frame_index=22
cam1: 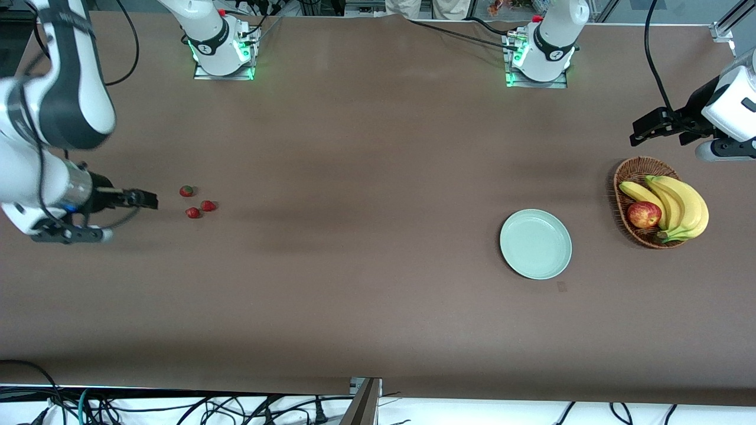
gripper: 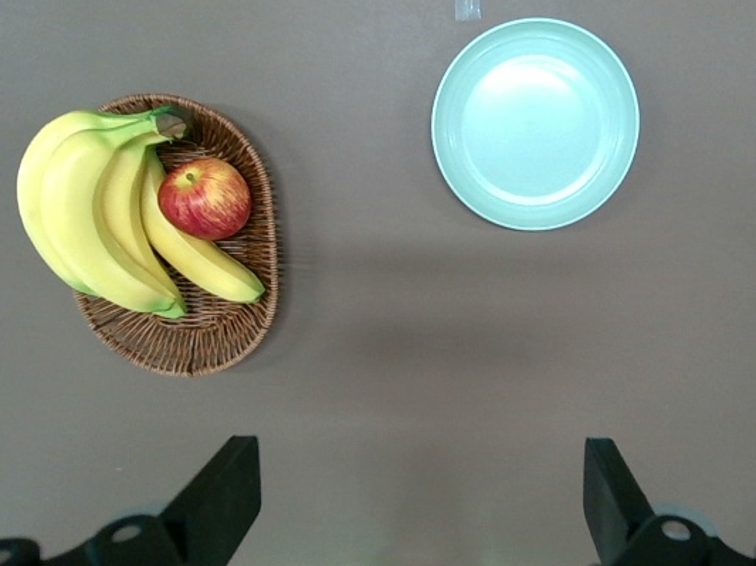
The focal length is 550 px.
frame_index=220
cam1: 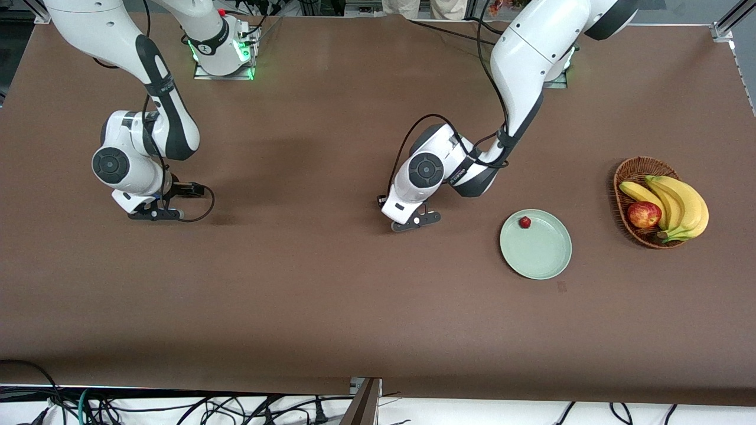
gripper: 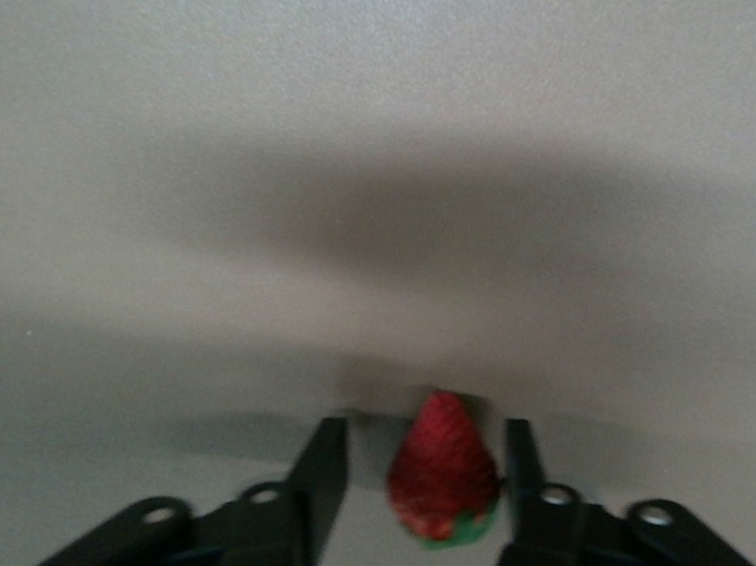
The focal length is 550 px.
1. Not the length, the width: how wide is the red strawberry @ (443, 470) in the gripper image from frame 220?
1.1 inches.
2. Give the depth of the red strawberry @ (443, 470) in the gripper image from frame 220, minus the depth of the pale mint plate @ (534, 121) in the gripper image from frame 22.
-15.7 inches.
